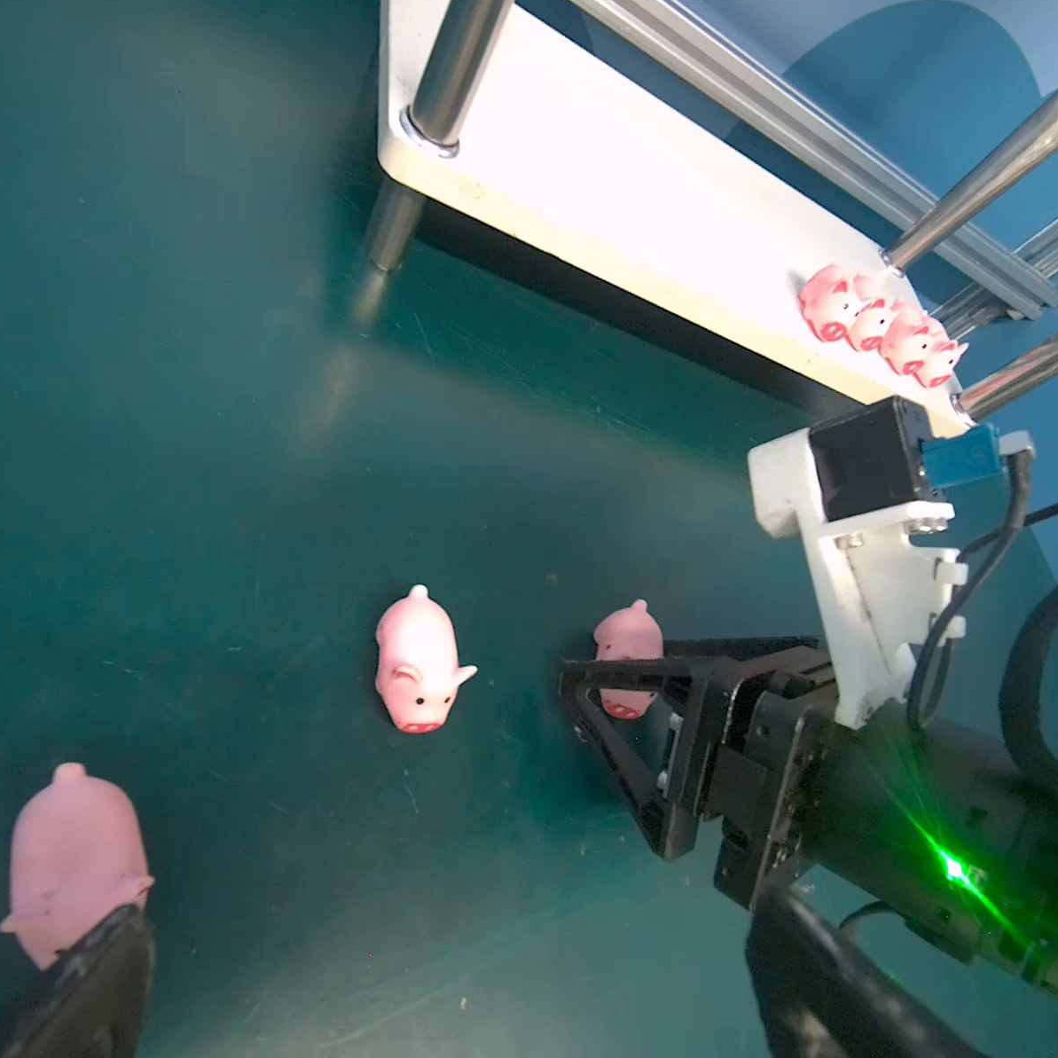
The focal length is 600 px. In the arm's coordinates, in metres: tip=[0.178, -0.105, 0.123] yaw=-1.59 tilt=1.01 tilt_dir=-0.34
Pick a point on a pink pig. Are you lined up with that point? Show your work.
Pink pig: at (419, 675)
Going straight down, the gripper lands at: (275, 913)
Gap right in the picture ≈ 0.037 m
Gap up in the picture ≈ 0.070 m
Picture right, in the arm's axes = (cos(yaw), sin(yaw)) = (cos(-1.59), sin(-1.59)) = (-0.019, -1.000)
Picture up, in the arm's axes = (-sin(yaw), cos(yaw)) = (1.000, -0.019)
Move = gap right × picture right + gap up × picture up = 0.037 × (-0.019, -1.000) + 0.070 × (1.000, -0.019) = (0.069, -0.038) m
New position = tip + move = (0.178, -0.105) + (0.069, -0.038) = (0.247, -0.143) m
Distance to move = √(0.069² + (-0.038)²) = 0.079 m
Lined up (within 0.02 m)? 0.079 ≥ 0.02, so no
